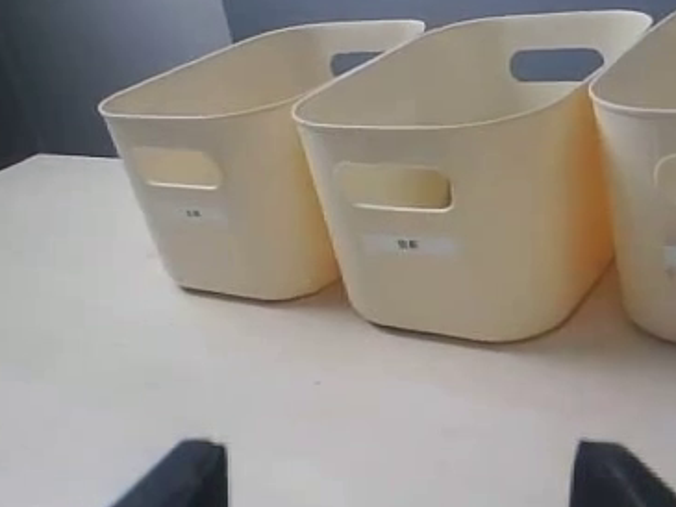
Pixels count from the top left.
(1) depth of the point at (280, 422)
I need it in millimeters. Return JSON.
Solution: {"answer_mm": 522}
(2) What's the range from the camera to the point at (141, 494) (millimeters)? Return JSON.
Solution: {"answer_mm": 100}
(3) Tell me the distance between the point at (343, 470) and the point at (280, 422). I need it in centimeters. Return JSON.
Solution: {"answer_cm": 6.5}
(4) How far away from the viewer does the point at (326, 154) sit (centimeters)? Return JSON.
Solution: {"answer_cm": 53.2}
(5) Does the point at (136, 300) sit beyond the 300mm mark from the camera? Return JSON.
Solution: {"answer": true}
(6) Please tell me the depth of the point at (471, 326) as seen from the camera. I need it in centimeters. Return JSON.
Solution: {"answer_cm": 54.1}
